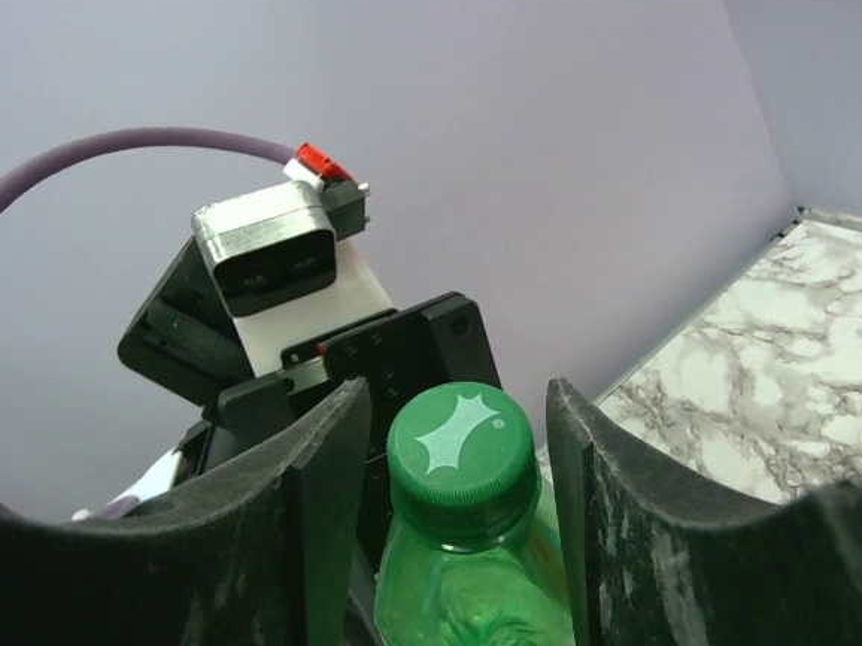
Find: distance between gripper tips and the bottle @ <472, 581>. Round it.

Estimated at 4 cm.

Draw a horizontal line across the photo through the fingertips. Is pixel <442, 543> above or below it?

Pixel <442, 543> appears below the fingertips in the photo.

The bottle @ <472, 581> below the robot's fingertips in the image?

Yes.

